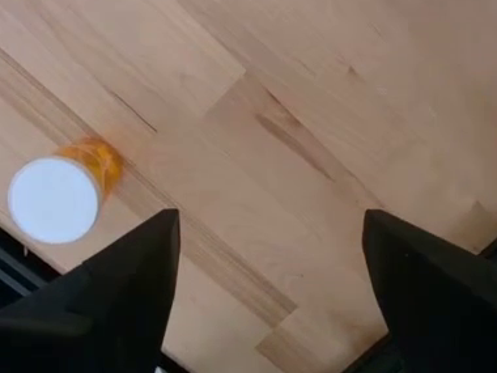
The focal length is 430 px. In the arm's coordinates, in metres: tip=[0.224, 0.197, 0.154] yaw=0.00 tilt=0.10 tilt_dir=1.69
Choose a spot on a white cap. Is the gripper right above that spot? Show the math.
White cap: pixel (52, 191)
Going straight down, the gripper lands at: (260, 116)
Error right in the picture ≈ -0.105 m
Error up in the picture ≈ -0.026 m
Picture right, in the arm's axes = (cos(yaw), sin(yaw)) = (cos(0.00), sin(0.00)) = (1.000, 0.000)
Picture up, in the arm's axes = (-sin(yaw), cos(yaw)) = (0.000, 1.000)
Move = error right * picture right + error up * picture up = -0.105 * (1.000, 0.000) + (-0.026) * (0.000, 1.000) = (-0.105, -0.026) m
Goal = tip + move = (0.224, 0.197) + (-0.105, -0.026) = (0.119, 0.171) m
Distance to move = sqrt((-0.105)^2 + (-0.026)^2) = 0.108 m
Lined up (within 0.02 m)? 0.108 >= 0.02, so no
